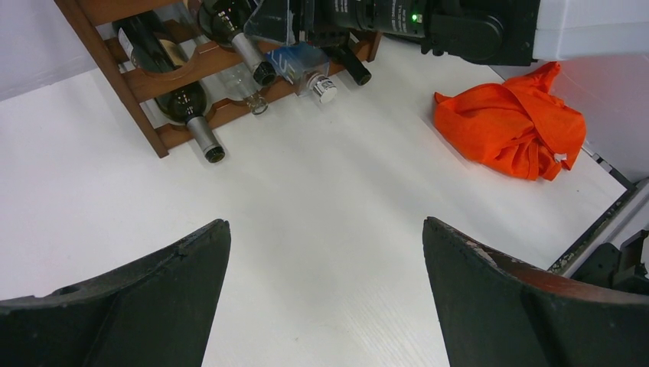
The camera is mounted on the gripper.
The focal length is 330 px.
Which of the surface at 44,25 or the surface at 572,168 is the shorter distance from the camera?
surface at 44,25
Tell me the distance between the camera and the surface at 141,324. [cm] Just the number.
7.8
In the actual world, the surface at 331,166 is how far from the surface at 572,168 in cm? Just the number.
43.4
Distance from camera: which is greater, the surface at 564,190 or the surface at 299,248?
surface at 564,190
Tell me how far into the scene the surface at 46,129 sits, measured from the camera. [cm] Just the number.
50.5
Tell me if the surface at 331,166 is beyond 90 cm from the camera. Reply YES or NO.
NO
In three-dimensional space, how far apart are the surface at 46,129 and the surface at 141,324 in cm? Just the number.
59.1
